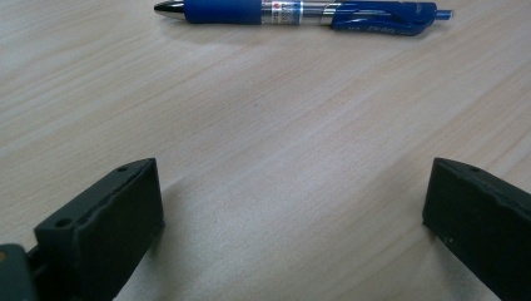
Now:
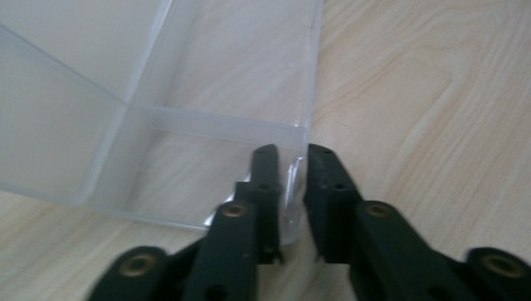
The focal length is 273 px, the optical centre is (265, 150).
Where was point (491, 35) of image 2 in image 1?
out of view
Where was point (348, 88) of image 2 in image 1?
out of view
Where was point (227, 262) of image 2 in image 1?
on the gripper
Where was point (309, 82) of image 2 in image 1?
out of view
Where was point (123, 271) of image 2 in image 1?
on the gripper
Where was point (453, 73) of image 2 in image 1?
out of view
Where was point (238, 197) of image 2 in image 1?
on the gripper
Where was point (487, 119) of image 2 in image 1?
out of view
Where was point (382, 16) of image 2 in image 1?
out of view
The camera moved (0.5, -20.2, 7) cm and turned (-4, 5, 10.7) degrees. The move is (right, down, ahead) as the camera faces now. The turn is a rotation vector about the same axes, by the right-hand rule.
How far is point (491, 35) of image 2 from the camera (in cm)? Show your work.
Match in image 1: out of view, so can't triangulate
Depth ~ 15.0 cm
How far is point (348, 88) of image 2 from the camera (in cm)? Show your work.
Match in image 1: out of view, so can't triangulate
Depth ~ 13.5 cm
